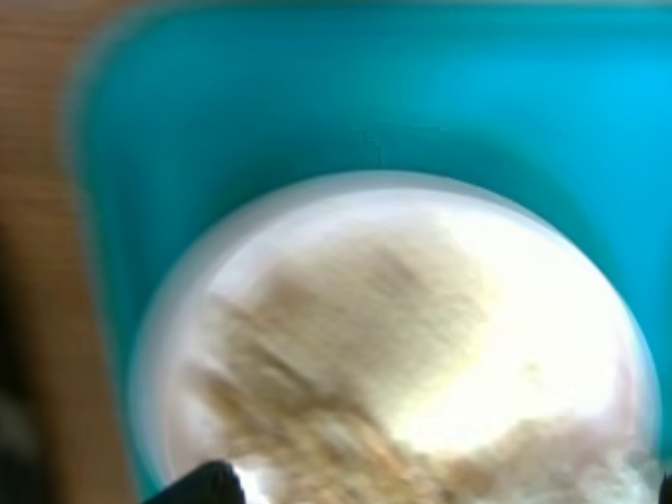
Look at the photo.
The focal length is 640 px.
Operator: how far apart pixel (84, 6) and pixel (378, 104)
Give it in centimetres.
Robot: 10.0 cm
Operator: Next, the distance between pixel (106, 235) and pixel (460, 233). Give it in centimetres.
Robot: 12.9 cm
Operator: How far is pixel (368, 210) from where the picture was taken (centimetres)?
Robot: 22.2 cm
